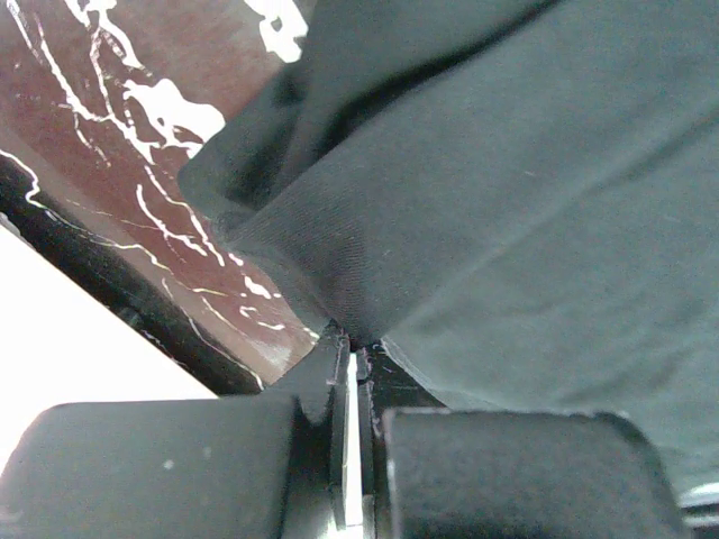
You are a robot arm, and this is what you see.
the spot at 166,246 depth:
0.20 meters.
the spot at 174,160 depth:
0.18 meters.
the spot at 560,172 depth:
0.15 meters.
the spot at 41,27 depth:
0.15 meters.
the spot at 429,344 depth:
0.21 meters.
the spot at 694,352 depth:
0.18 meters.
